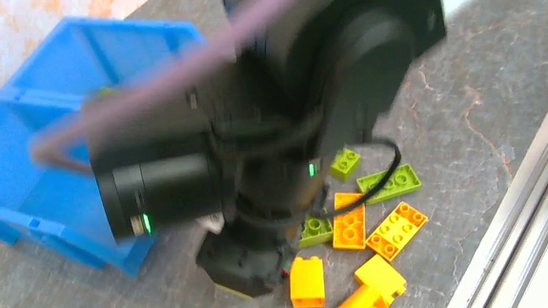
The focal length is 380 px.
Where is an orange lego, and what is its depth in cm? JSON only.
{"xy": [391, 236], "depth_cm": 38.1}
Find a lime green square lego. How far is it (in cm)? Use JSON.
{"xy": [346, 162], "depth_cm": 43.2}
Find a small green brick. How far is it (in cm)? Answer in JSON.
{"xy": [316, 229], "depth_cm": 39.5}
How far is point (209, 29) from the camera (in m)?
0.648
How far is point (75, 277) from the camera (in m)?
0.434
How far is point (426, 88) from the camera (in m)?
0.501
